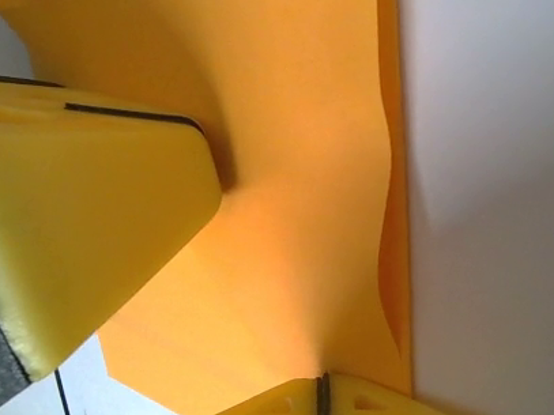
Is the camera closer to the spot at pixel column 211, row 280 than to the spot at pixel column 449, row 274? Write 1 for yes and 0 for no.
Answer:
0
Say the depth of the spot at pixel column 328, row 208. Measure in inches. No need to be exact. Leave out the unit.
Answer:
3
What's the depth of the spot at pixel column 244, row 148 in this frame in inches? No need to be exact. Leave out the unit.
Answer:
4
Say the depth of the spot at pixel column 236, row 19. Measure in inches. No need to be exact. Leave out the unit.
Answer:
3
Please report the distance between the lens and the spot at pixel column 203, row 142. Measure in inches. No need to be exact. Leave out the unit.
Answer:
3
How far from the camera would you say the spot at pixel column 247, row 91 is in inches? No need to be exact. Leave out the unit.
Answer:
3
